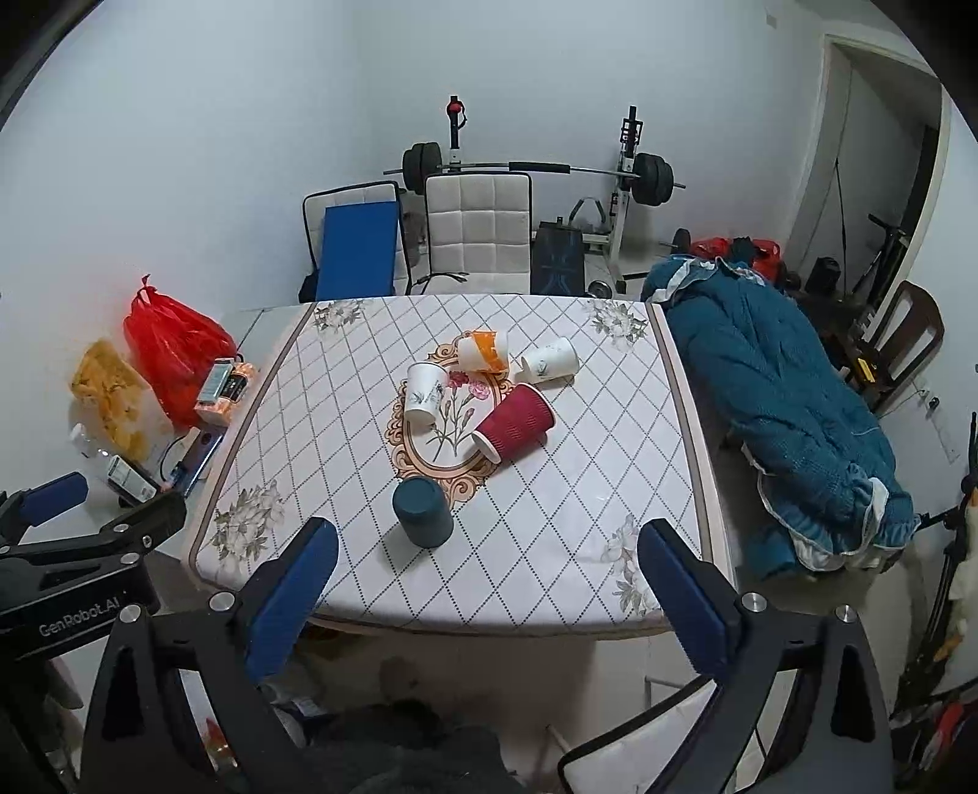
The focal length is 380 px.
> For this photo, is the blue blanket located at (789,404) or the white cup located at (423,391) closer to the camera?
the white cup
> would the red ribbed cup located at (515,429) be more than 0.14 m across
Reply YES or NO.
NO
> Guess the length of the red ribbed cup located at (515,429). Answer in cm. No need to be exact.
approximately 12 cm
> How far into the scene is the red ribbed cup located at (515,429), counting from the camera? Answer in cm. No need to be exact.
approximately 54 cm
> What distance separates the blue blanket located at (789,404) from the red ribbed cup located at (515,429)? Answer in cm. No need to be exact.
approximately 110 cm
